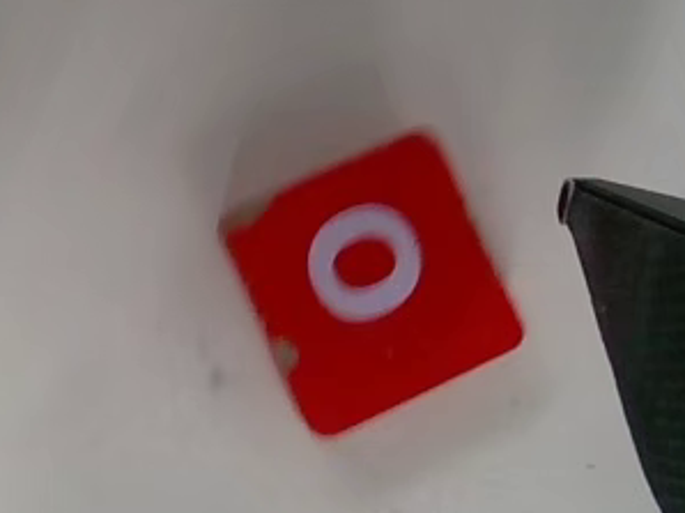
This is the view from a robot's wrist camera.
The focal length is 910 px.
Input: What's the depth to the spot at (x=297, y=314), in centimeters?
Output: 12.6 centimetres, roughly.
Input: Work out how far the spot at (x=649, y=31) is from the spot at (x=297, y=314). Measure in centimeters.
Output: Estimated: 7.0 centimetres.
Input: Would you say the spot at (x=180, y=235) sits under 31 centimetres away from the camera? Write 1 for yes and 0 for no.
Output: 1
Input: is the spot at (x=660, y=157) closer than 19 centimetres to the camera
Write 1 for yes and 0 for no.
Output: 1
